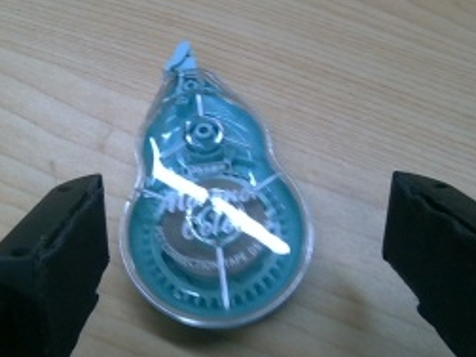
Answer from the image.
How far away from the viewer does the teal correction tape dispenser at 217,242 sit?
4.2 inches from the camera.
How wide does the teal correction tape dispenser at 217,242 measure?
Looks like 1.9 inches.
